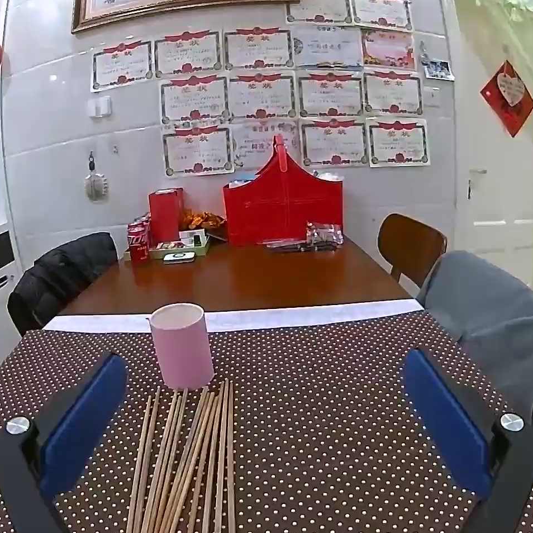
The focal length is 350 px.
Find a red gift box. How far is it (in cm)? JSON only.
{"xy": [165, 203], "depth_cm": 122.3}
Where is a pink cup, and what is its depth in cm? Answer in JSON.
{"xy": [180, 339], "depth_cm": 44.9}
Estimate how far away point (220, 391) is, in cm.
46.3
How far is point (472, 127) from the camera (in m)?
1.383
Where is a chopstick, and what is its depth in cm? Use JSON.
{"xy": [134, 493], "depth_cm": 28.8}
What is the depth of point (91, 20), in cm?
109.1
